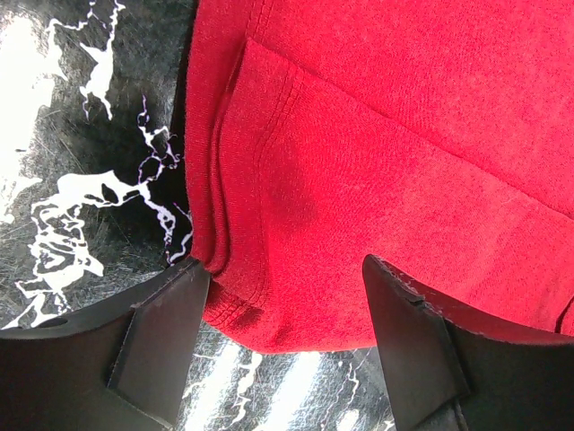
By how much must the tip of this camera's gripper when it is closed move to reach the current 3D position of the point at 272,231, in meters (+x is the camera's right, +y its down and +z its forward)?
(-0.005, -0.014, 0.004)

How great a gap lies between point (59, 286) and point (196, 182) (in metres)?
0.07

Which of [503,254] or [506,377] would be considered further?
[503,254]

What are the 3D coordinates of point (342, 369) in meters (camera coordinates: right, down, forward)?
(0.035, 0.099, 0.228)

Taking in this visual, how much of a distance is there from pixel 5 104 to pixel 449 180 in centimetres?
19.3

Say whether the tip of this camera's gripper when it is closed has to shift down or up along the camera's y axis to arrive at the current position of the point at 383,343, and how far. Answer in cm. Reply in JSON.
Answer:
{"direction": "down", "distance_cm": 2.4}

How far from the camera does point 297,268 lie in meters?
0.17

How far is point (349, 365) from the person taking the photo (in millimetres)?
230

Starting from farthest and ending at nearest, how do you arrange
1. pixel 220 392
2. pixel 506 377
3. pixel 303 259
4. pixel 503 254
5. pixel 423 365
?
pixel 503 254 → pixel 220 392 → pixel 303 259 → pixel 423 365 → pixel 506 377

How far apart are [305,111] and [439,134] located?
7.8 centimetres

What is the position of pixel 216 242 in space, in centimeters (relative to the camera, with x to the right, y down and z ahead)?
(-2.8, 1.0, 13.9)

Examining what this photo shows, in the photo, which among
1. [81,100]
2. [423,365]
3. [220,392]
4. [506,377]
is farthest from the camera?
[220,392]

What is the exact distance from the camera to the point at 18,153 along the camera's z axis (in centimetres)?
11.0

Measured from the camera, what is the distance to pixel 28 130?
109 millimetres

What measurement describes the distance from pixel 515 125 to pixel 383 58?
0.337 feet

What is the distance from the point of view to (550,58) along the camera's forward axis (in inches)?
7.35

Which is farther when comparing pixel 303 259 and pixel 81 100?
pixel 303 259

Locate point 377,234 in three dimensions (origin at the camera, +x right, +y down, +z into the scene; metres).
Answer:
(0.047, 0.008, 0.184)

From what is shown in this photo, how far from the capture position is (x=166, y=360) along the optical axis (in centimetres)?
10.1

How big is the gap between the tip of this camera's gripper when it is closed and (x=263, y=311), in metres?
0.03

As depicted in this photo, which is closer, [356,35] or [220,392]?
[356,35]

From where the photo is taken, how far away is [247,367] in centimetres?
19.2

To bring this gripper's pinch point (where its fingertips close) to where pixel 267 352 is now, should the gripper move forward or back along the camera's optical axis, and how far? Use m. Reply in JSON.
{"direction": "forward", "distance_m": 0.023}

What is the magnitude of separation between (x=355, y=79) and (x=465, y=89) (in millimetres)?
65

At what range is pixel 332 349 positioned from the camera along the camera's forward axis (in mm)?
192

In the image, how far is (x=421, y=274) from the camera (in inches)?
8.32

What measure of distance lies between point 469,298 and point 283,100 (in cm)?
19.6
